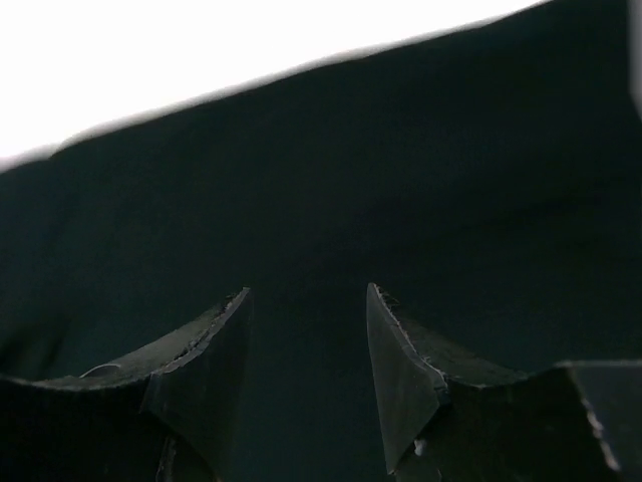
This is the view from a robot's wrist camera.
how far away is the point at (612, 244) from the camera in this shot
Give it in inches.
It's roughly 8.6 in from the lens.

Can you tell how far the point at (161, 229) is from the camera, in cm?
30.9 cm from the camera.

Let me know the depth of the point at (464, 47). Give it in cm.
Around 22.1 cm.

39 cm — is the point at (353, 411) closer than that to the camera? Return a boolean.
true

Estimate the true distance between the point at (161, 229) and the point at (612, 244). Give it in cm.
roughly 30.2 cm

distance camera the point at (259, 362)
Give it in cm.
It's 30.8 cm away.

